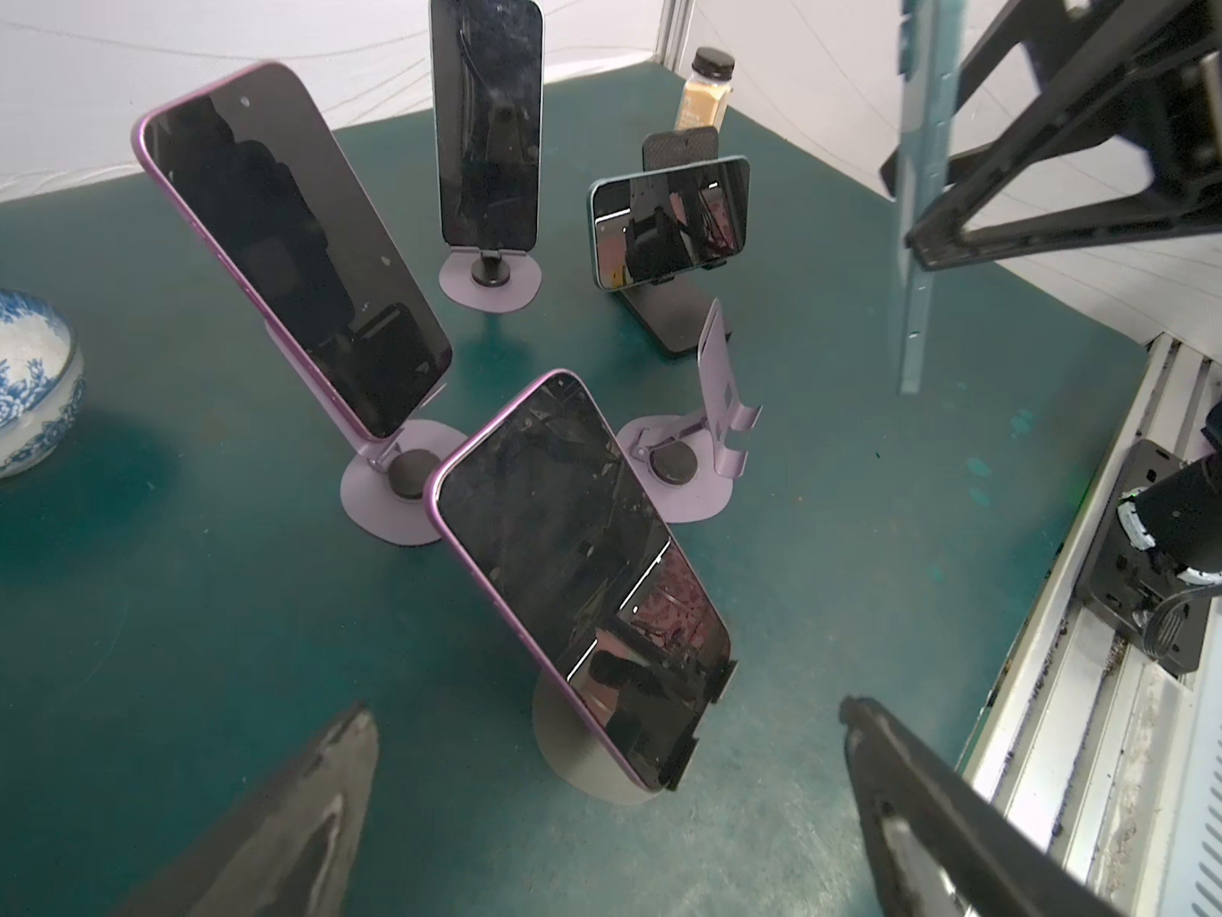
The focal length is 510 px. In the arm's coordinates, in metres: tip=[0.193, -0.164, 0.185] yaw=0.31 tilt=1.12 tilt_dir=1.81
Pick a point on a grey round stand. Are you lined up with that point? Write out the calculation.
Grey round stand: pixel (580, 754)
Spot straight below the gripper: (544, 811)
Error right in the picture: about 0.016 m
Error up in the picture: about 0.021 m
Picture right, in the arm's axes = (cos(yaw), sin(yaw)) = (cos(0.31), sin(0.31)) = (0.952, 0.305)
Picture up, in the arm's axes = (-sin(yaw), cos(yaw)) = (-0.305, 0.952)
Move = error right * picture right + error up * picture up = 0.016 * (0.952, 0.305) + 0.021 * (-0.305, 0.952) = (0.009, 0.025) m
New position = tip + move = (0.193, -0.164) + (0.009, 0.025) = (0.202, -0.139) m
Length of the move = sqrt(0.009^2 + 0.025^2) = 0.027 m
Lined up (within 0.02 m)? 0.027 >= 0.02, so no
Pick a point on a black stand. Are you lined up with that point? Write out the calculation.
Black stand: pixel (673, 314)
Spot straight below the gripper: (544, 811)
Error right in the picture: about 0.089 m
Error up in the picture: about 0.330 m
Picture right, in the arm's axes = (cos(yaw), sin(yaw)) = (cos(0.31), sin(0.31)) = (0.952, 0.305)
Picture up, in the arm's axes = (-sin(yaw), cos(yaw)) = (-0.305, 0.952)
Move = error right * picture right + error up * picture up = 0.089 * (0.952, 0.305) + 0.330 * (-0.305, 0.952) = (-0.016, 0.341) m
New position = tip + move = (0.193, -0.164) + (-0.016, 0.341) = (0.177, 0.177) m
Length of the move = sqrt((-0.016)^2 + 0.341^2) = 0.341 m
Lined up (within 0.02 m)? 0.341 >= 0.02, so no
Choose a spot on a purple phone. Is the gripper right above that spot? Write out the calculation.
Purple phone: pixel (580, 571)
Spot straight below the gripper: (544, 811)
Error right in the picture: about 0.002 m
Error up in the picture: about 0.059 m
Picture right, in the arm's axes = (cos(yaw), sin(yaw)) = (cos(0.31), sin(0.31)) = (0.952, 0.305)
Picture up, in the arm's axes = (-sin(yaw), cos(yaw)) = (-0.305, 0.952)
Move = error right * picture right + error up * picture up = 0.002 * (0.952, 0.305) + 0.059 * (-0.305, 0.952) = (-0.016, 0.057) m
New position = tip + move = (0.193, -0.164) + (-0.016, 0.057) = (0.177, -0.107) m
Length of the move = sqrt((-0.016)^2 + 0.057^2) = 0.059 m
Lined up (within 0.02 m)? 0.059 >= 0.02, so no
